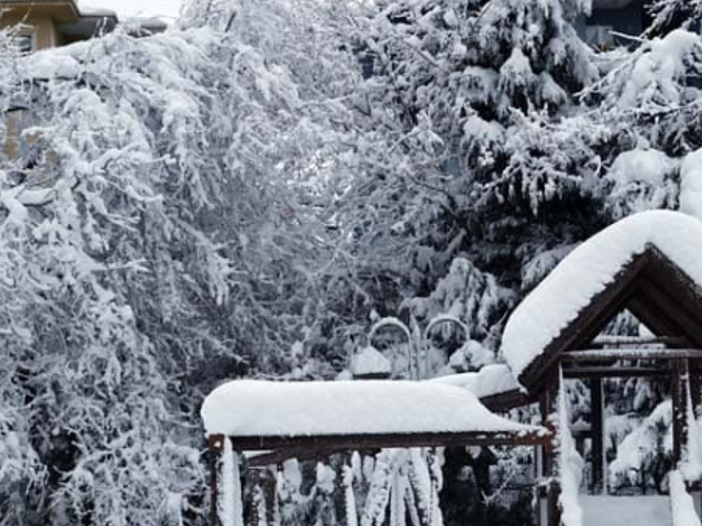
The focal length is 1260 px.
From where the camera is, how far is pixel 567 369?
9.27 metres

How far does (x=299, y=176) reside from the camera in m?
18.7

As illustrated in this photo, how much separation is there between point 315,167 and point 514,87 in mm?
3162

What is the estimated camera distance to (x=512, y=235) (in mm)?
18180

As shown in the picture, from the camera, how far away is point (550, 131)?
17.1m

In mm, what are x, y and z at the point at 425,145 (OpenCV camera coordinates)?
(1084, -1700, 18375)

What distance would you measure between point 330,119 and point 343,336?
3.35 metres

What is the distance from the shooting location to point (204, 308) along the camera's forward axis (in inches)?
711

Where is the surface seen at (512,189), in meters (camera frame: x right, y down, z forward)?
(2.22, -1.01, 17.37)

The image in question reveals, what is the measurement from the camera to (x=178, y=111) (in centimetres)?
1652

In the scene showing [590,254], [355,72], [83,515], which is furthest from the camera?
[355,72]

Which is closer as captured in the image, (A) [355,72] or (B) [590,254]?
(B) [590,254]

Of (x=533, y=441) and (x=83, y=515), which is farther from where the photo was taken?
(x=83, y=515)

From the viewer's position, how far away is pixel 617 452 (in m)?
16.2

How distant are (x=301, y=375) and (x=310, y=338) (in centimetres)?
96

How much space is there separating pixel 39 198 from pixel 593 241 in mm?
8414

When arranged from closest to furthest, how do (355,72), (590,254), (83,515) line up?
(590,254) < (83,515) < (355,72)

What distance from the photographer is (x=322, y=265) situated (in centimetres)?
1848

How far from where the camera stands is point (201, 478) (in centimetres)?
1641

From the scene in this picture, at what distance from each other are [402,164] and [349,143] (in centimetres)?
110

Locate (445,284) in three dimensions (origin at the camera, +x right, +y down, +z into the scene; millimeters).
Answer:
(1343, 300, 17818)

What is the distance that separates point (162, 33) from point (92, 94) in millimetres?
2017

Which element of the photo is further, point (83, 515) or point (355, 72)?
point (355, 72)
